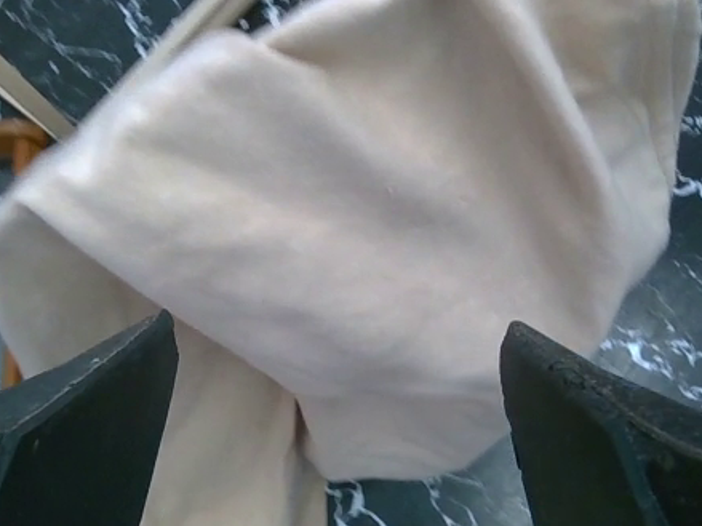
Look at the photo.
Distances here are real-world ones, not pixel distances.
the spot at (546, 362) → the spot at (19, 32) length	22.3 inches.
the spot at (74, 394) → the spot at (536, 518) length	3.4 inches.
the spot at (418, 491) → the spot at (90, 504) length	14.1 inches.
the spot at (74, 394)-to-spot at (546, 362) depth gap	0.8 inches.
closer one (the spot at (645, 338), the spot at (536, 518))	The spot at (536, 518).
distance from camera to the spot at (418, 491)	16.8 inches.
